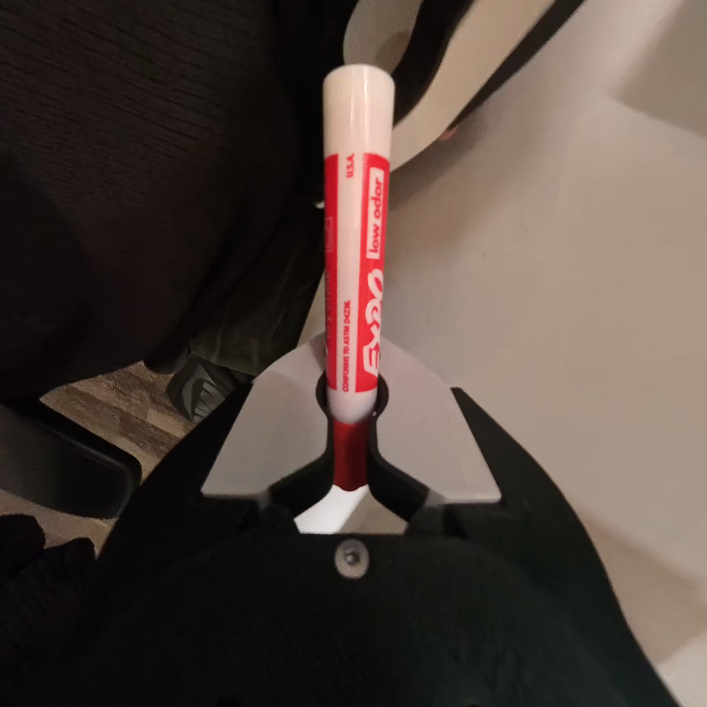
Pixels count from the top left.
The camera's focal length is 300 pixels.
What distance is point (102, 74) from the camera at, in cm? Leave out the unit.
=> 12.8
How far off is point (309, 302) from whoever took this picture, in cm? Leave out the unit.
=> 25.9
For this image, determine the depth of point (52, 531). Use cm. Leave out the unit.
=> 154.1
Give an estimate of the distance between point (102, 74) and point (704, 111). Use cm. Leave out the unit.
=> 27.4
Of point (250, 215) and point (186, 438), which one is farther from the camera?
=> point (250, 215)
